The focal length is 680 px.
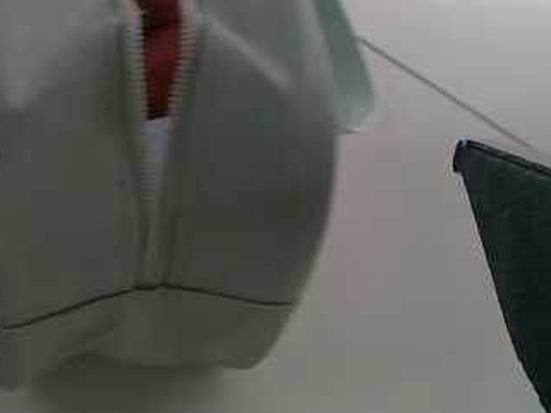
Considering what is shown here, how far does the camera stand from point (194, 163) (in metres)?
0.13

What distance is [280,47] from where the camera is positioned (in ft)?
0.45

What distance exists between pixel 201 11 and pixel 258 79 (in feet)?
0.06

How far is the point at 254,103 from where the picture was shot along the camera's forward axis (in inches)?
5.14

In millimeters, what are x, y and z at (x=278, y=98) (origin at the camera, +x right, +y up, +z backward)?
(1, 21, -132)

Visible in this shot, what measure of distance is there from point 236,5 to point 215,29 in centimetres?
1.6

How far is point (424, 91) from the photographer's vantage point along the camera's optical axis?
35.0cm

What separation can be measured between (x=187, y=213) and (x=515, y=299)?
7.3cm

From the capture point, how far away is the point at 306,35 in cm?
14.0

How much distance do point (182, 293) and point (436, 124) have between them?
0.672ft

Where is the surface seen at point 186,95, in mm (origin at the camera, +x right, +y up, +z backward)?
(-17, 21, -126)

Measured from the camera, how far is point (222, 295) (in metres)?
0.17

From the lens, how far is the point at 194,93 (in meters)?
0.13

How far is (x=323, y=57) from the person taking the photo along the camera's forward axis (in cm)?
14.2

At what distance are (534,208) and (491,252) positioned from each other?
0.01 metres

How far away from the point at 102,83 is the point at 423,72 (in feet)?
0.84

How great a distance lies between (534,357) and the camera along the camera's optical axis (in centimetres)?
9.1

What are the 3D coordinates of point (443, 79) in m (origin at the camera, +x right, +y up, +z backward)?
(0.084, 0.065, -0.358)
